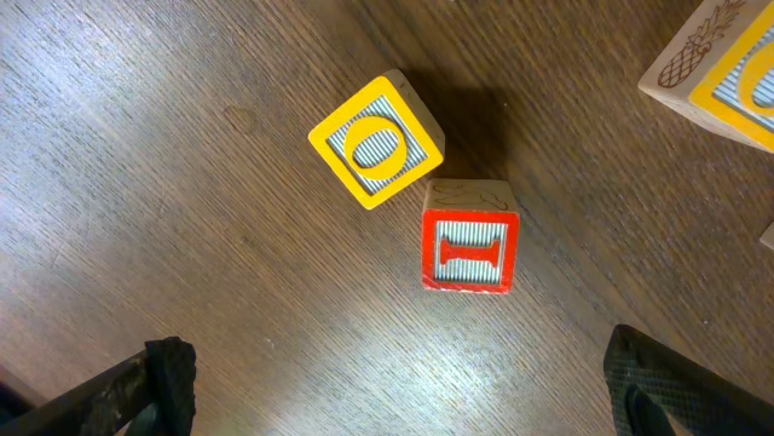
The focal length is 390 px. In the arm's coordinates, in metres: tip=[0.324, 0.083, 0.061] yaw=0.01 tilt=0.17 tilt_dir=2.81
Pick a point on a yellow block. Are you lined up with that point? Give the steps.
Yellow block: at (396, 115)
Spot straight below the gripper: (412, 234)
Offset right in the image ~ -0.003 m
Offset up in the image ~ 0.052 m
Image right, in the arm's axes = (cos(yaw), sin(yaw)) = (cos(0.01), sin(0.01)) = (1.000, 0.010)
Image up, in the arm's axes = (-sin(yaw), cos(yaw)) = (-0.010, 1.000)
Move = offset right * image right + offset up * image up = -0.003 * (1.000, 0.010) + 0.052 * (-0.010, 1.000) = (-0.004, 0.052) m
Goal = tip + move = (0.324, 0.083) + (-0.004, 0.052) = (0.320, 0.135) m
Distance to move = sqrt((-0.004)**2 + 0.052**2) = 0.052 m
Lined up (within 0.02 m)? 0.052 >= 0.02, so no
